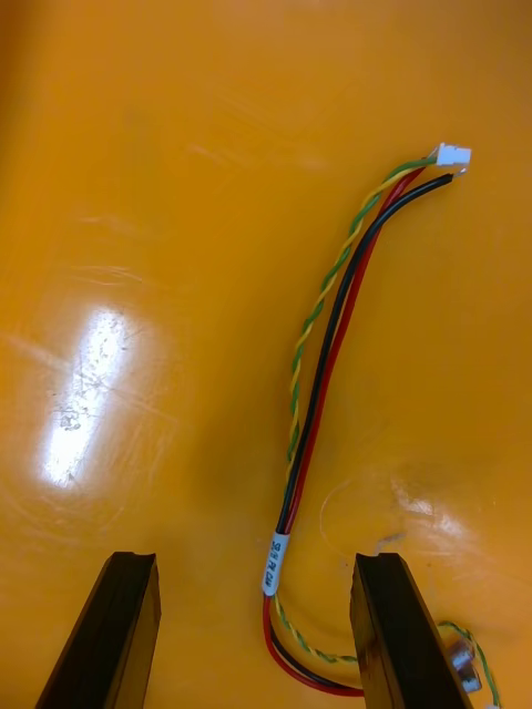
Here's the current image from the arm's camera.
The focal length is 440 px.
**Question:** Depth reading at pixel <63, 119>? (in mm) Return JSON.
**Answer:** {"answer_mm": 92}

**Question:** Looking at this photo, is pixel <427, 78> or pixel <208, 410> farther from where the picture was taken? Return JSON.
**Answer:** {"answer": "pixel <208, 410>"}

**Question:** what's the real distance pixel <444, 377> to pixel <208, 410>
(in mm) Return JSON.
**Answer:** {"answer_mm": 60}

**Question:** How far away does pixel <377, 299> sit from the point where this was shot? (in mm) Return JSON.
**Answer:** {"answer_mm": 102}

